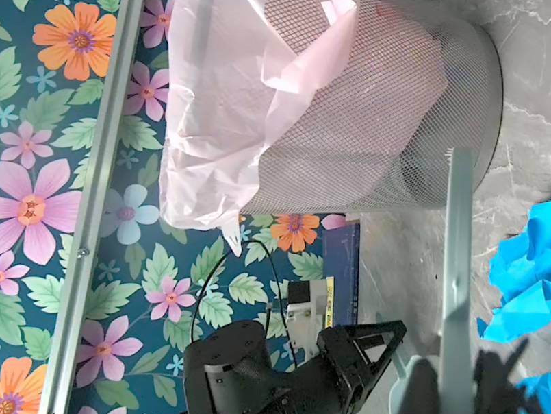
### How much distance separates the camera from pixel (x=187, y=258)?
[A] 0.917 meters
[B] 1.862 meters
A

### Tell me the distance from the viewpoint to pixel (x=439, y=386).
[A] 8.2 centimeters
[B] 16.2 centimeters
A

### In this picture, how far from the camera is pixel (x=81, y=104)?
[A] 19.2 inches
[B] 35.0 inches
B

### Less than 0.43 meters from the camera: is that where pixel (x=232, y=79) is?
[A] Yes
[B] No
A

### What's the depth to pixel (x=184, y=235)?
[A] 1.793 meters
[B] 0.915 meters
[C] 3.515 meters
B

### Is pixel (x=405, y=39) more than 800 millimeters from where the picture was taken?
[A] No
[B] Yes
A

